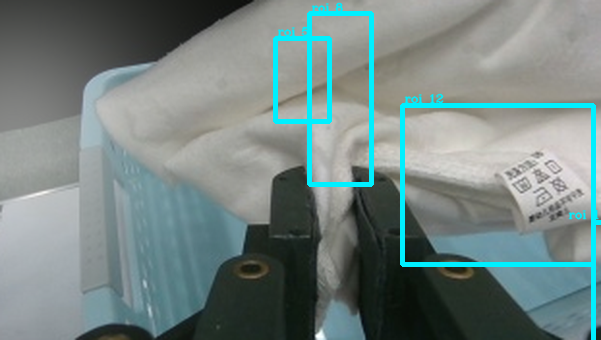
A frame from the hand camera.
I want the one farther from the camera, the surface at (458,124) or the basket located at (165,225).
The farther one is the basket located at (165,225).
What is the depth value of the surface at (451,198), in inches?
Roughly 4 inches from the viewpoint.
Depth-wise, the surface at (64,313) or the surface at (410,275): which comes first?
That would be the surface at (410,275).
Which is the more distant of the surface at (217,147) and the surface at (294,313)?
I think the surface at (217,147).
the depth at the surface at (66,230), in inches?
It's roughly 10 inches from the lens.
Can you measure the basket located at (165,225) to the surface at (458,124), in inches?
The distance is about 8 inches.
